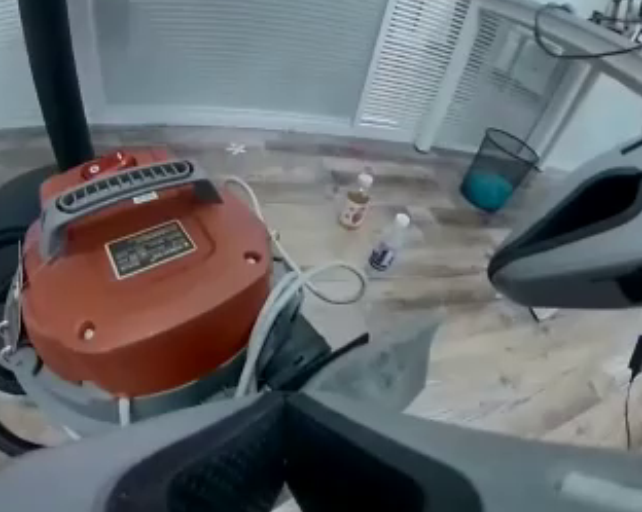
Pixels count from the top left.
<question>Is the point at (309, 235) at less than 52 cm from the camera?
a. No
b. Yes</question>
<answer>a</answer>
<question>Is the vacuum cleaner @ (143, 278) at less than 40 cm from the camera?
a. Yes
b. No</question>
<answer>a</answer>
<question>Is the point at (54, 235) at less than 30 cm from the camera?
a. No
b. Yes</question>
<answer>b</answer>
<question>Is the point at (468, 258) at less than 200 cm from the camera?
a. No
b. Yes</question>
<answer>b</answer>
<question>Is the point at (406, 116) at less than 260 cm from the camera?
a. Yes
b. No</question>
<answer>a</answer>
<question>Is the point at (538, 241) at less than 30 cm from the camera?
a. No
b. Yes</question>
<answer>b</answer>
